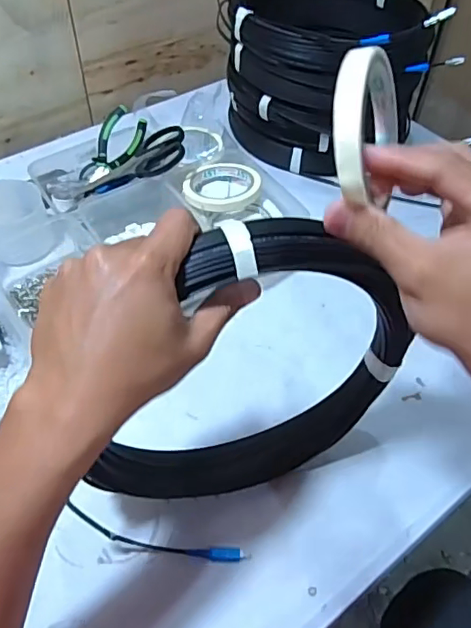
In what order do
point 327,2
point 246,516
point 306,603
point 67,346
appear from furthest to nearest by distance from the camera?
point 327,2 → point 246,516 → point 306,603 → point 67,346

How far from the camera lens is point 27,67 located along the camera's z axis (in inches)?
34.60

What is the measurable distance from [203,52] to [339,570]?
3.203 feet

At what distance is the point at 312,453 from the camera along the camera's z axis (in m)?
0.507

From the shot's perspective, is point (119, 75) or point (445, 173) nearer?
point (445, 173)

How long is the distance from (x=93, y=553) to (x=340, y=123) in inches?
16.09

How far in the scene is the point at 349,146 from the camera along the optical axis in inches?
10.36

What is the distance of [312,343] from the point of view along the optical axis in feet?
2.027

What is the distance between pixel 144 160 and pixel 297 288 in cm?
25.5

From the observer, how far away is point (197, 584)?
458 mm

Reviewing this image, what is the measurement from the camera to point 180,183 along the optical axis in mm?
681

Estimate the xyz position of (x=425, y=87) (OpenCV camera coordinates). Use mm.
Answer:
(541, -647, 1518)

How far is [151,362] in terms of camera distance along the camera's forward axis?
294mm

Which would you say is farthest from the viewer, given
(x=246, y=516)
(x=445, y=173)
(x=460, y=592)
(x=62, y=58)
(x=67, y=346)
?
(x=62, y=58)

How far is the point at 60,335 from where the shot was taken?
0.292 meters

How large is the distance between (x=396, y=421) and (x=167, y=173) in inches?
16.10

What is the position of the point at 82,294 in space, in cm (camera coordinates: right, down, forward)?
(-8.4, -1.1, 29.5)

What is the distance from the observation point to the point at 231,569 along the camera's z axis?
46.4cm

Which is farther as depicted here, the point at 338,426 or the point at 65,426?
the point at 338,426

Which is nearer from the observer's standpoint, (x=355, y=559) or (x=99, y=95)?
(x=355, y=559)

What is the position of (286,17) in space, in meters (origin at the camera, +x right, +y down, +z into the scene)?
(0.074, -0.429, 0.769)

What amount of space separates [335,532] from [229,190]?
0.437 m

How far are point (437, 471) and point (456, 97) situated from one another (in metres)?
1.248
